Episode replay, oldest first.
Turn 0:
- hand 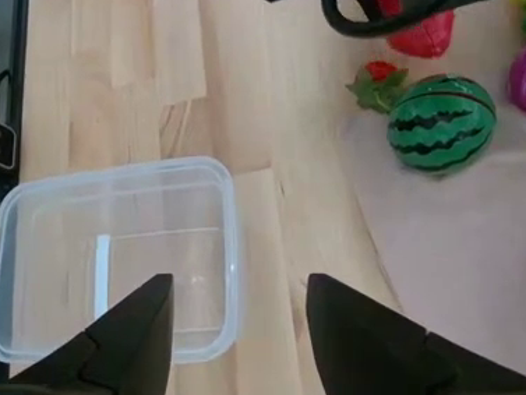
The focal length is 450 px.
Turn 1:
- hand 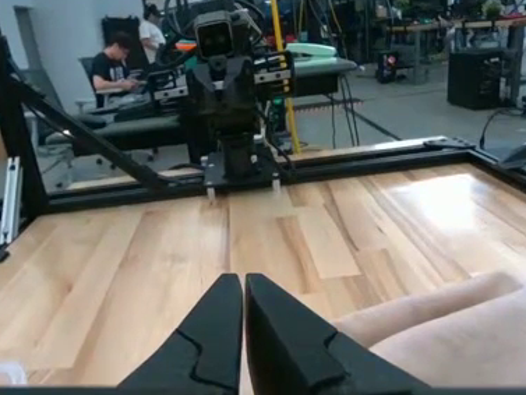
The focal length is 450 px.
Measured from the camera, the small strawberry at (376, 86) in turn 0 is 0.335 m away.
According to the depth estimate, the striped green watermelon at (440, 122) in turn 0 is 0.284 m from the camera.
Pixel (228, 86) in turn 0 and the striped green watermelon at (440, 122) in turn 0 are 0.180 m apart.
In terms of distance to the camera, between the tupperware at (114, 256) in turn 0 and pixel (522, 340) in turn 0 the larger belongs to the tupperware at (114, 256) in turn 0.
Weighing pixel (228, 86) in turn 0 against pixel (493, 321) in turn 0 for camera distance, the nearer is pixel (493, 321) in turn 0.
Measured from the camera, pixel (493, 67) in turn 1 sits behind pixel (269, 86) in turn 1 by 4.264 m.
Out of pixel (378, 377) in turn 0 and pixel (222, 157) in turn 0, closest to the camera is pixel (378, 377) in turn 0.
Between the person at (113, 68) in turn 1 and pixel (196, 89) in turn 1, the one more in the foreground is pixel (196, 89) in turn 1.
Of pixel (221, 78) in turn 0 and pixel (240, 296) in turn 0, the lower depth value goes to pixel (240, 296) in turn 0.
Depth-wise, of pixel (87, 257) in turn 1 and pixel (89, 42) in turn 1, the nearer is pixel (87, 257) in turn 1.
